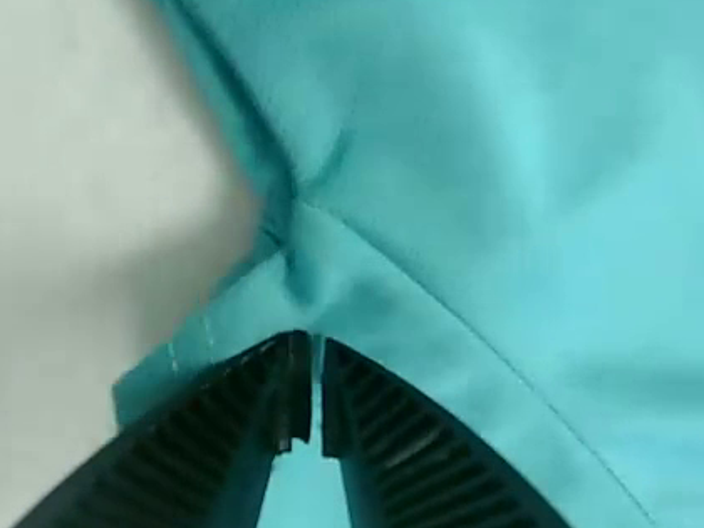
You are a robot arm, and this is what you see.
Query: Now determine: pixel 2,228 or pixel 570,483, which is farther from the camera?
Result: Probably pixel 570,483.
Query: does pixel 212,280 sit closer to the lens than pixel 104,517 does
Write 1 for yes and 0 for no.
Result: 0
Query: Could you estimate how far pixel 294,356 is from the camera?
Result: Pixel 294,356 sits about 124 mm away.
